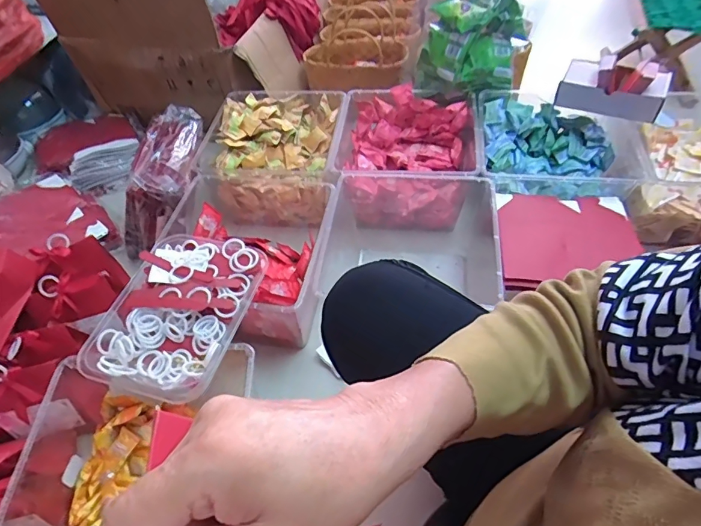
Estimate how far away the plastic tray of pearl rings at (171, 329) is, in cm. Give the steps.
Edge pixels: (230, 238), (146, 398)
Actual size ≈ 27.5 cm
Apparent size = √((230 − 146)² + (398 − 238)²) = 181 px
Focal length ≈ 450 px
Depth = focal length × actual size ÷ apparent size = 450 × 27.5 ÷ 181 = 68.4 cm
